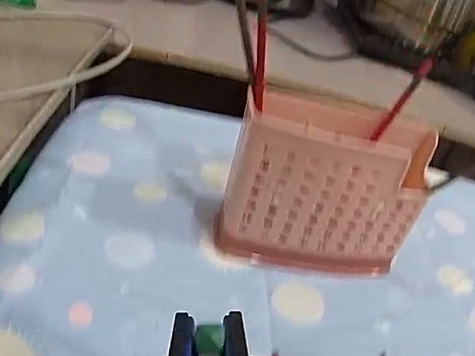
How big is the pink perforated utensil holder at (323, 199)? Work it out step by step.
Actual size ~ 15.9 cm
Opposite edges: (310, 269), (341, 103)
Size in pixels = sqrt((341 - 310)**2 + (269 - 103)**2) = 169 px
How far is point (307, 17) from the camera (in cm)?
101.7
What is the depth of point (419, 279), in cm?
46.3
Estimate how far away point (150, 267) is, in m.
0.411
